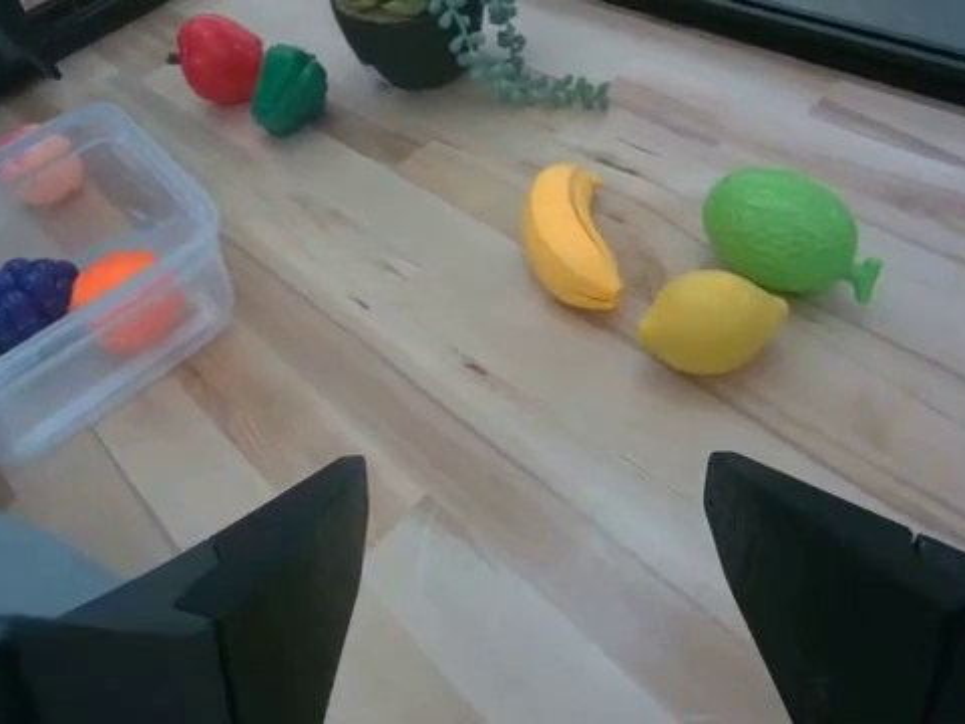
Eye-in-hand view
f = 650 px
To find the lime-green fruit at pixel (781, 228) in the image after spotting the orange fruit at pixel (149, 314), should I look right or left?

right

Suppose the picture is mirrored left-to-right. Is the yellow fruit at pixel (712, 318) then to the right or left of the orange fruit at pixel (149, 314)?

left

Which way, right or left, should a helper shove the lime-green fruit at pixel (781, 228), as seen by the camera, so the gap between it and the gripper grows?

right

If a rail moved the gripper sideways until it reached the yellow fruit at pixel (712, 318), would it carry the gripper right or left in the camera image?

right

